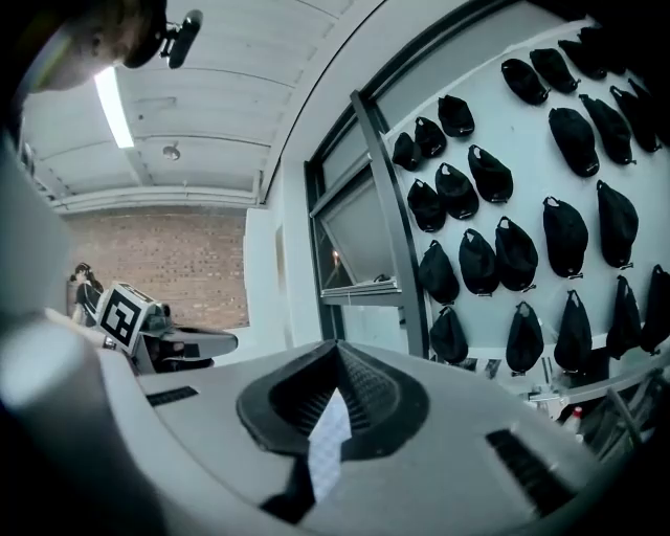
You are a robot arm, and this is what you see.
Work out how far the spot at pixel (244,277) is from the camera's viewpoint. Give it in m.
About 2.036 meters.

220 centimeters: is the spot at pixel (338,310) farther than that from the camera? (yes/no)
No.

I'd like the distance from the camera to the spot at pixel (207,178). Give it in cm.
About 180.6 centimeters.

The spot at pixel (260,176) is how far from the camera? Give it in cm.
About 202.7 centimeters.

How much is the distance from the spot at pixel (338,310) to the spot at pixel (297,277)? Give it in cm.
About 49.4 centimeters.

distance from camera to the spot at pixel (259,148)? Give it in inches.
About 63.0 inches.

